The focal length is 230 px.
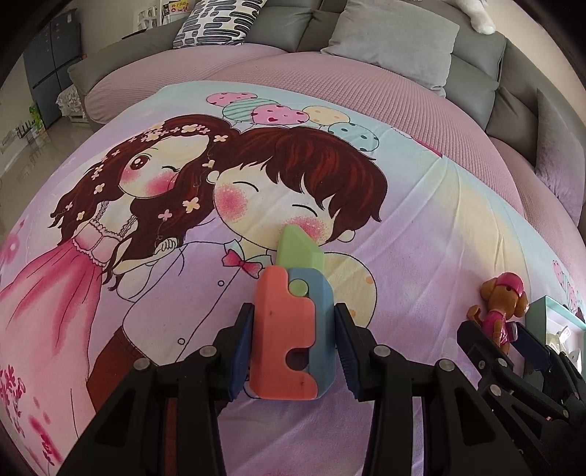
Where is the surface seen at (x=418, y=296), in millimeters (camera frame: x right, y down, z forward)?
(87, 31, 135)

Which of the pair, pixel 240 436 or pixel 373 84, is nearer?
pixel 240 436

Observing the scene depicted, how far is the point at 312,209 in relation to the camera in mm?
157

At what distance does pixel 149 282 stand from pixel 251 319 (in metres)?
0.07

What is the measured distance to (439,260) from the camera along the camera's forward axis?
14.9cm

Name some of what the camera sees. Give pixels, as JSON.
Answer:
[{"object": "dog", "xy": [502, 307]}]

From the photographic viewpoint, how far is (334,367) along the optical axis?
0.327 ft

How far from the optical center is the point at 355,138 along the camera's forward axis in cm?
21.0

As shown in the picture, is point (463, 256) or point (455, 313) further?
point (463, 256)

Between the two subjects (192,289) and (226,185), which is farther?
(226,185)

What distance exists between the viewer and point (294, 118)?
0.22 m

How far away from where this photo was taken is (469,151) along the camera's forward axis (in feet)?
0.93

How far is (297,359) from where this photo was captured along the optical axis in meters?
0.10

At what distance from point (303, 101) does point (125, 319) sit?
1.016ft

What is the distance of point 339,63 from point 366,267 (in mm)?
569

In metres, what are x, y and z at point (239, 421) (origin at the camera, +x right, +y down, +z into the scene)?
(-0.027, 0.088, 0.091)

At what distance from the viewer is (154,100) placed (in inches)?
9.48

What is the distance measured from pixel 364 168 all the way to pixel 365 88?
294 millimetres
